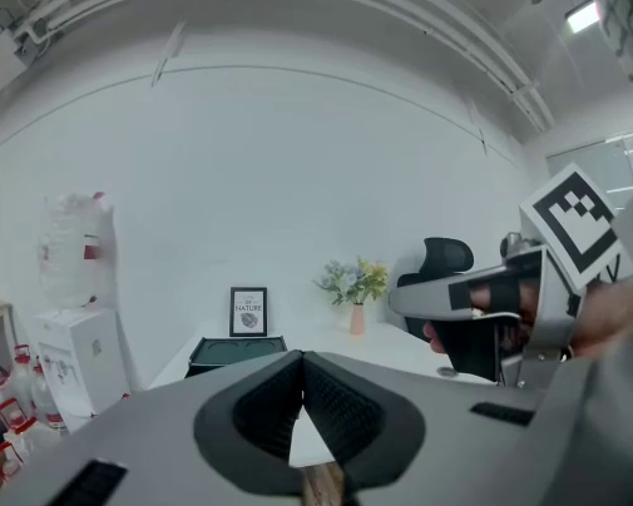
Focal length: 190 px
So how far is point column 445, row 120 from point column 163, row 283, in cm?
206.4
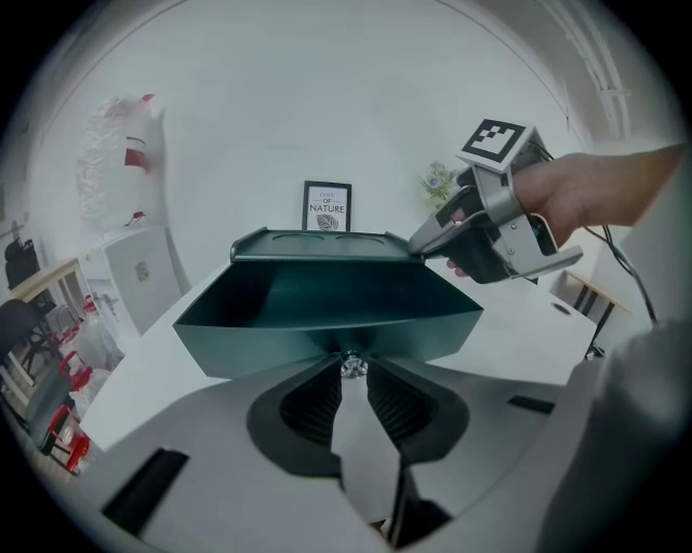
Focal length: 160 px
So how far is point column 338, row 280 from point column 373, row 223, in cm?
41.9
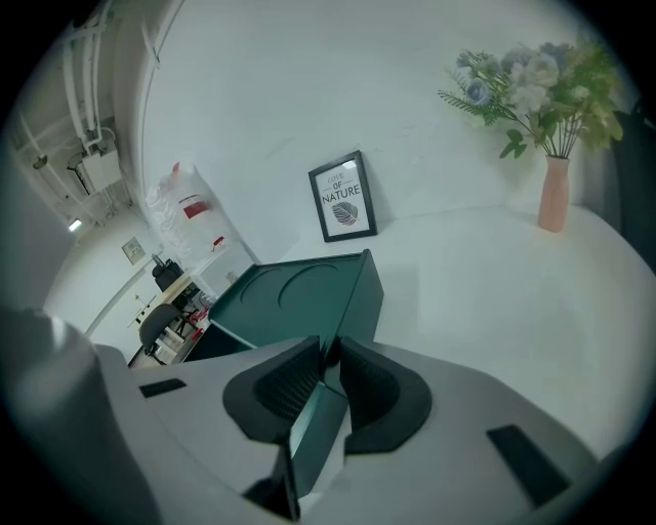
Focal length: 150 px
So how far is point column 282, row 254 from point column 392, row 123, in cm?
61.4
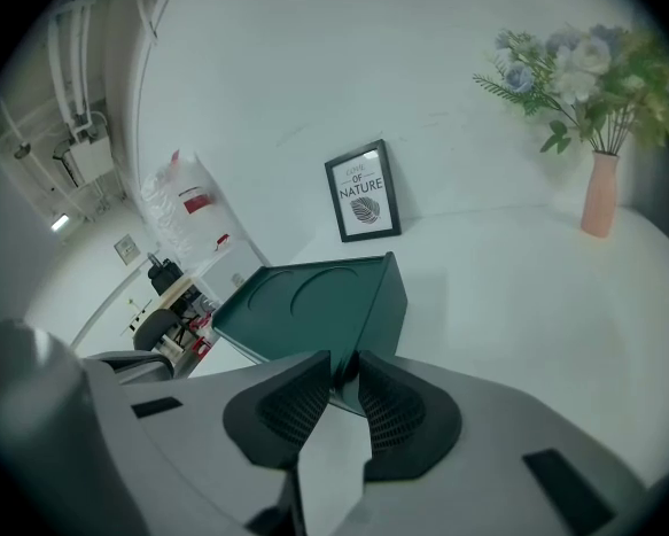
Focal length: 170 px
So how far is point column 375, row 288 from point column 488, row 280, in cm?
16.6
